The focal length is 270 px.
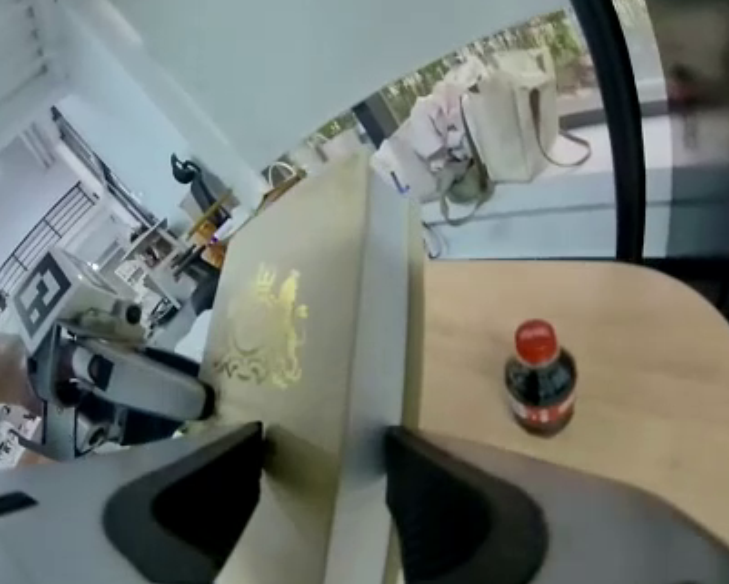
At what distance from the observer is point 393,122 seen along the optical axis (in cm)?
105.3

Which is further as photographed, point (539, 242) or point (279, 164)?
point (279, 164)

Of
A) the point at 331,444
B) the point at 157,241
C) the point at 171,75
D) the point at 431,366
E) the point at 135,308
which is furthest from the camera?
the point at 157,241

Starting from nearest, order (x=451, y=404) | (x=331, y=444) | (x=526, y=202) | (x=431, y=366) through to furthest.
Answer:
(x=331, y=444) → (x=451, y=404) → (x=431, y=366) → (x=526, y=202)

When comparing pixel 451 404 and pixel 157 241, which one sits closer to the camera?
pixel 451 404

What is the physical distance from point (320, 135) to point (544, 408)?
6.322 ft

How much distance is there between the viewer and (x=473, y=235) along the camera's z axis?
0.929m

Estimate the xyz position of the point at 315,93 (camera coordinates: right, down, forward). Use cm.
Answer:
(-18.1, -81.1, 96.2)

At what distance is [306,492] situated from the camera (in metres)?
0.081

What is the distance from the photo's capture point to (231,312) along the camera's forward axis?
130 mm

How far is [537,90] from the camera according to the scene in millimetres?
525

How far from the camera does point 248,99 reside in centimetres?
111.4

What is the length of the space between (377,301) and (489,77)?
94.8 centimetres

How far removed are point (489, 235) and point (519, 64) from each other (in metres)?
0.687

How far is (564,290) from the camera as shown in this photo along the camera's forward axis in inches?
13.98

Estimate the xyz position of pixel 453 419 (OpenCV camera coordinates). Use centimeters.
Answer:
(11.3, 15.7, 32.1)

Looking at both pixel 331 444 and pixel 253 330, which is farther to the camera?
pixel 253 330

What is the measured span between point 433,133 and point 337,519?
862mm

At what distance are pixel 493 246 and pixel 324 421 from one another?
976 mm

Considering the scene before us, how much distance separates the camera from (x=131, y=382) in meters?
0.122

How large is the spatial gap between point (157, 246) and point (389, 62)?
9.225 ft

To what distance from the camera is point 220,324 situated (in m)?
0.134

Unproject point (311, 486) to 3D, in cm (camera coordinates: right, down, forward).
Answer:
(-1.6, 6.6, 8.0)
